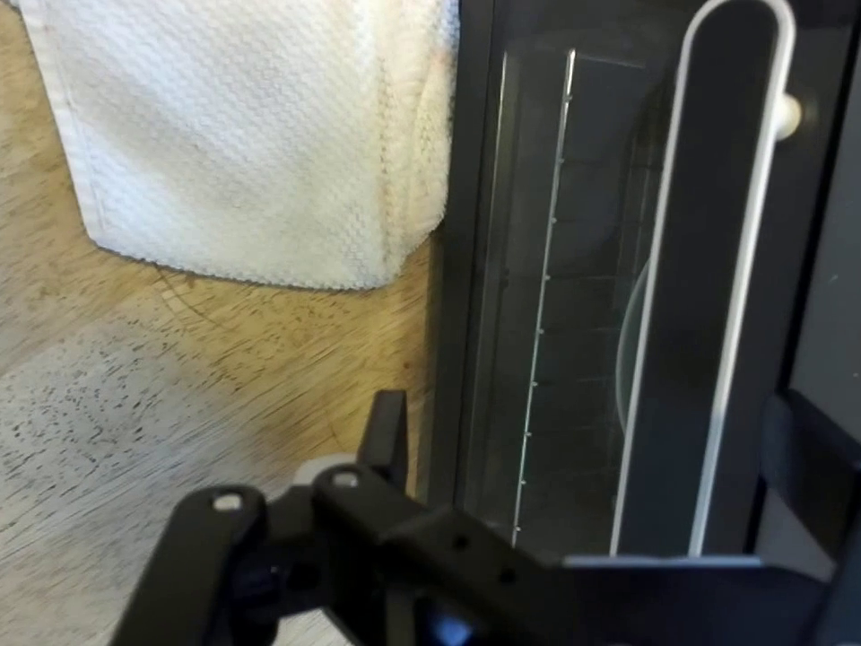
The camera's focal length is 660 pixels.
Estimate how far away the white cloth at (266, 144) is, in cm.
27.8
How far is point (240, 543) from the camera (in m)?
0.097
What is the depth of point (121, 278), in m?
0.289
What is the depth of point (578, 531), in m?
0.352
